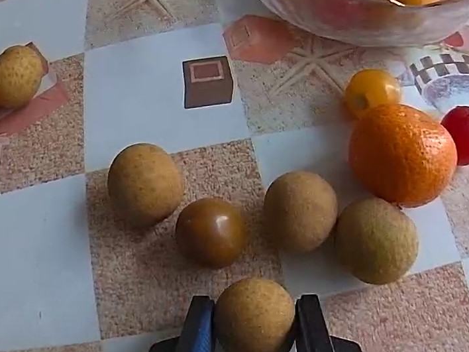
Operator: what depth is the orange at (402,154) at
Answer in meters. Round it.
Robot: 0.12 meters.
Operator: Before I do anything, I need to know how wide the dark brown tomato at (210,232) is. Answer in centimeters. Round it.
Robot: 2 centimeters.
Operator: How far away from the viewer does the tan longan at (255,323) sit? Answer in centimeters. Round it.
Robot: 11 centimeters.
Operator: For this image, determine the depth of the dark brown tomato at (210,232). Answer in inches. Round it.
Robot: 5 inches.
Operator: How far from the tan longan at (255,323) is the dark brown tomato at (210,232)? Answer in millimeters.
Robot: 31 millimeters.
